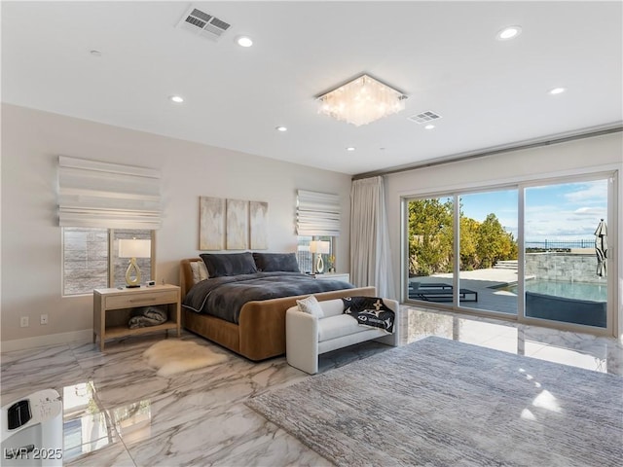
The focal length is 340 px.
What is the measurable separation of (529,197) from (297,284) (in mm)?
3836

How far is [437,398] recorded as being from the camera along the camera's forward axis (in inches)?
104

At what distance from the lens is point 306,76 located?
3037mm

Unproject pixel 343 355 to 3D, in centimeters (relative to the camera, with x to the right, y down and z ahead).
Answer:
(34, 130, 362)

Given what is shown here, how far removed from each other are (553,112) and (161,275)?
527 centimetres

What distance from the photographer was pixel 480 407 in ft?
8.16

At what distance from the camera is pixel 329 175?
22.8 feet

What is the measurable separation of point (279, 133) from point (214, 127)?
33.8 inches

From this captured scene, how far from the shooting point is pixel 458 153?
562 centimetres

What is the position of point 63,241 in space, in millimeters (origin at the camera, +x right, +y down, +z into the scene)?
(-2948, 98, 4035)

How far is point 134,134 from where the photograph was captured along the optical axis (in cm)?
449

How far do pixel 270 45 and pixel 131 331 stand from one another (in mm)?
3403

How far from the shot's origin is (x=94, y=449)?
2.01 m

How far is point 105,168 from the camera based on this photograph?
4.21 meters

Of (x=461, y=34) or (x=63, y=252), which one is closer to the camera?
(x=461, y=34)

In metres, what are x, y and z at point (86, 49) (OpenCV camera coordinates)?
(-1.75, -1.44, 2.64)

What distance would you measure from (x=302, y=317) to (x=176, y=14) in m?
2.57

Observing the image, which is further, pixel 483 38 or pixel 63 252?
pixel 63 252

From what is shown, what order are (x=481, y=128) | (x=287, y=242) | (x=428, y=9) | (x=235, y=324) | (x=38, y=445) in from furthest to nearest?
1. (x=287, y=242)
2. (x=481, y=128)
3. (x=235, y=324)
4. (x=428, y=9)
5. (x=38, y=445)

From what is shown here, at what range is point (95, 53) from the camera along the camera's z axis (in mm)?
2686

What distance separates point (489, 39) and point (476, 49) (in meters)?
0.13

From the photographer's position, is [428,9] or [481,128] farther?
[481,128]

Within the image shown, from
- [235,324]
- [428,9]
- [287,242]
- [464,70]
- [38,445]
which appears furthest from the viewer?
[287,242]
